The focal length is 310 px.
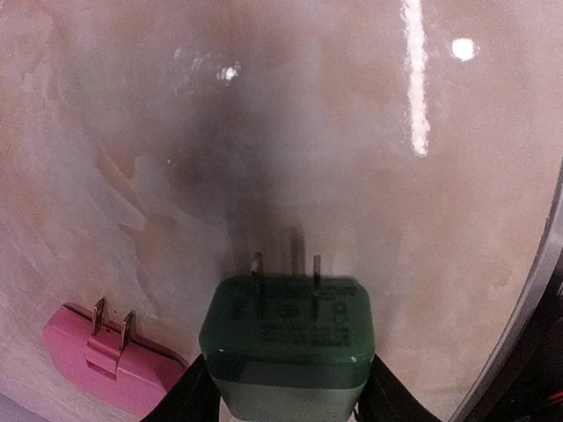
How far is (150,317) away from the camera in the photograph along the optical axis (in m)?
0.101

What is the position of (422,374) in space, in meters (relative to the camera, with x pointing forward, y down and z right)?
(0.104, 0.065, 0.056)

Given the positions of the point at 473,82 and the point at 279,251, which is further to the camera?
the point at 279,251

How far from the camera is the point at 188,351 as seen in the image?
10.9 cm

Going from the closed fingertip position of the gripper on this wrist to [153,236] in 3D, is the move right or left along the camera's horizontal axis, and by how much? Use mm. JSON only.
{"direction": "left", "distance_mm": 37}

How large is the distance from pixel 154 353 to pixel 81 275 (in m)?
0.041

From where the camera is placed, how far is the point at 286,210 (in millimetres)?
74

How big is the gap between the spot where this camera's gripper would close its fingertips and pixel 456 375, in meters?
0.075

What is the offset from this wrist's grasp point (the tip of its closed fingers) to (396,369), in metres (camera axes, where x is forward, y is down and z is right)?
(0.008, 0.009, 0.042)

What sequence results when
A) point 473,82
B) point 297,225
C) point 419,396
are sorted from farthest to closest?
point 419,396, point 297,225, point 473,82

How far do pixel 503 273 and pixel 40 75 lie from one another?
14.5 cm

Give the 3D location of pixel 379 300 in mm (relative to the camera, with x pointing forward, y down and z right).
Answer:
(85, 26, 28)

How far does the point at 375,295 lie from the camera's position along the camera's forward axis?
8.4cm

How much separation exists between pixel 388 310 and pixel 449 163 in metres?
0.047

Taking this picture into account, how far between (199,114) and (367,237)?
4.9 cm

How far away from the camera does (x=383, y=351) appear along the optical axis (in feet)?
0.318

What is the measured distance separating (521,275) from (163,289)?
0.114 m

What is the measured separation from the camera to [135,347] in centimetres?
10.5

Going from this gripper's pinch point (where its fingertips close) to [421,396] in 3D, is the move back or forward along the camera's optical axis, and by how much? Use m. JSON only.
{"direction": "forward", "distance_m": 0.019}

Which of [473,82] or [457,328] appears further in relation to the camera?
[457,328]

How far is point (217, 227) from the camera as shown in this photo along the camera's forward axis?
78 millimetres

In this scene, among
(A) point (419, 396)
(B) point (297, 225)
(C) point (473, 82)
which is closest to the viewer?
(C) point (473, 82)

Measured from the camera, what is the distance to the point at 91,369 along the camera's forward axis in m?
0.102

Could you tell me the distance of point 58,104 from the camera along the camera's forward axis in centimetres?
6.5

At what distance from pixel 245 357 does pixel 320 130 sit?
0.053m

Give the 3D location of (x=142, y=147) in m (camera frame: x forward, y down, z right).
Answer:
(0.069, -0.016, -0.034)

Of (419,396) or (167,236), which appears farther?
(419,396)
